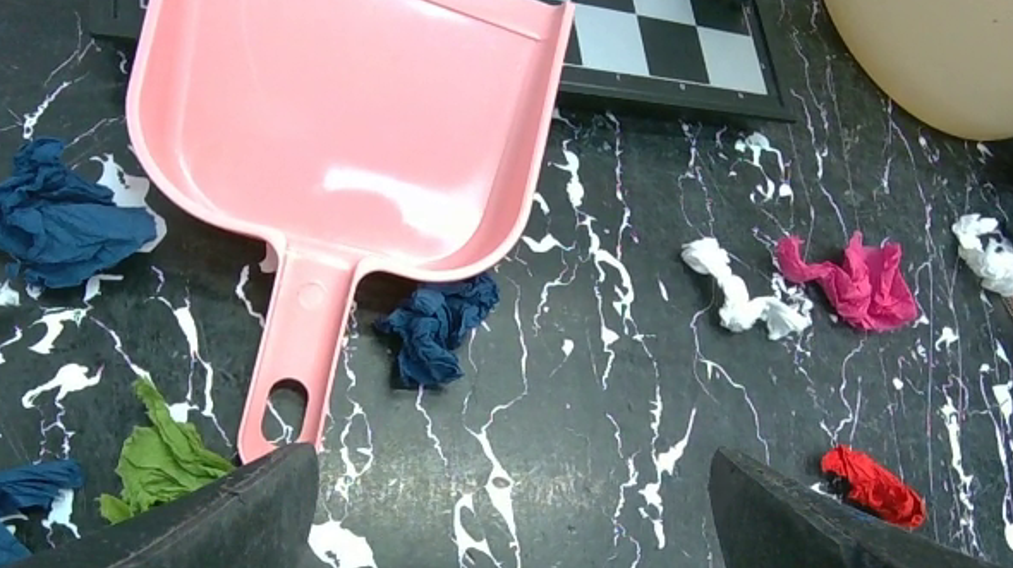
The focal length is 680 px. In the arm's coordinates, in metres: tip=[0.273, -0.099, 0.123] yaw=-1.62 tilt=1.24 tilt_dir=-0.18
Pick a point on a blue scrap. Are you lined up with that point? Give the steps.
Blue scrap: at (59, 222)
Going straight down, the gripper lands at: (408, 521)
Offset right in the picture ~ -0.124 m
Offset up in the picture ~ 0.085 m
Picture right, in the arm's axes = (cos(yaw), sin(yaw)) = (cos(-1.62), sin(-1.62)) = (-0.049, -0.999)
Picture up, in the arm's axes = (-sin(yaw), cos(yaw)) = (0.999, -0.049)
Move = offset right * picture right + offset up * picture up = -0.124 * (-0.049, -0.999) + 0.085 * (0.999, -0.049) = (0.091, 0.120) m
Goal = tip + move = (0.273, -0.099) + (0.091, 0.120) = (0.364, 0.021) m
Length of the move = sqrt(0.091**2 + 0.120**2) = 0.151 m
Lined up (within 0.02 m)? 0.151 >= 0.02, so no
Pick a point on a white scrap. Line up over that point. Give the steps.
White scrap: at (703, 254)
Going straight down, the gripper lands at: (408, 521)
Offset right in the picture ~ 0.126 m
Offset up in the picture ~ 0.127 m
Picture right, in the arm's axes = (cos(yaw), sin(yaw)) = (cos(-1.62), sin(-1.62)) = (-0.049, -0.999)
Picture up, in the arm's axes = (-sin(yaw), cos(yaw)) = (0.999, -0.049)
Move = offset right * picture right + offset up * picture up = 0.126 * (-0.049, -0.999) + 0.127 * (0.999, -0.049) = (0.121, -0.132) m
Goal = tip + move = (0.273, -0.099) + (0.121, -0.132) = (0.394, -0.231) m
Length of the move = sqrt(0.121**2 + (-0.132)**2) = 0.179 m
Lined up before the move (within 0.02 m)? 0.179 >= 0.02, so no
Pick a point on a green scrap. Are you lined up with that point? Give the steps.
Green scrap: at (165, 462)
Going straight down, the gripper lands at: (408, 521)
Offset right in the picture ~ -0.082 m
Offset up in the picture ~ 0.013 m
Picture right, in the arm's axes = (cos(yaw), sin(yaw)) = (cos(-1.62), sin(-1.62)) = (-0.049, -0.999)
Picture up, in the arm's axes = (-sin(yaw), cos(yaw)) = (0.999, -0.049)
Move = offset right * picture right + offset up * picture up = -0.082 * (-0.049, -0.999) + 0.013 * (0.999, -0.049) = (0.017, 0.081) m
Goal = tip + move = (0.273, -0.099) + (0.017, 0.081) = (0.290, -0.018) m
Length of the move = sqrt(0.017**2 + 0.081**2) = 0.083 m
Lined up (within 0.02 m)? 0.083 >= 0.02, so no
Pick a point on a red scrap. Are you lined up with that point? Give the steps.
Red scrap: at (874, 491)
Going straight down, the gripper lands at: (408, 521)
Offset right in the picture ~ 0.212 m
Offset up in the picture ~ 0.023 m
Picture right, in the arm's axes = (cos(yaw), sin(yaw)) = (cos(-1.62), sin(-1.62)) = (-0.049, -0.999)
Picture up, in the arm's axes = (-sin(yaw), cos(yaw)) = (0.999, -0.049)
Move = offset right * picture right + offset up * picture up = 0.212 * (-0.049, -0.999) + 0.023 * (0.999, -0.049) = (0.013, -0.213) m
Goal = tip + move = (0.273, -0.099) + (0.013, -0.213) = (0.286, -0.312) m
Length of the move = sqrt(0.013**2 + (-0.213)**2) = 0.213 m
Lined up (within 0.02 m)? 0.213 >= 0.02, so no
